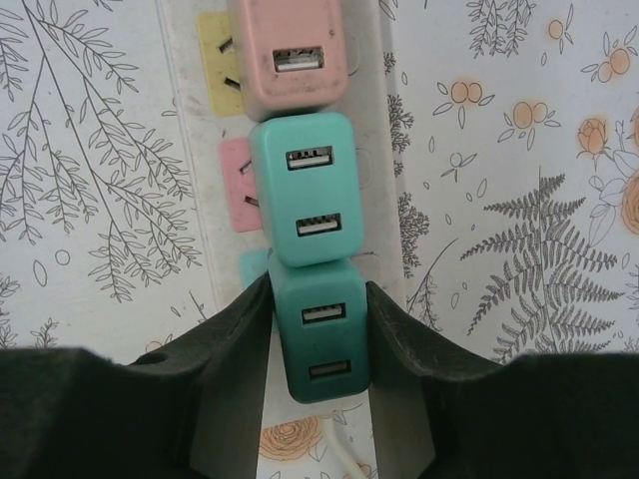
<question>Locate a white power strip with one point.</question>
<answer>(195, 170)</answer>
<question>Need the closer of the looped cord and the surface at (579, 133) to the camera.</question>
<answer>can't see any looped cord</answer>
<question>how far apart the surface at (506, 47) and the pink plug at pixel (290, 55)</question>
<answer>5.4in</answer>
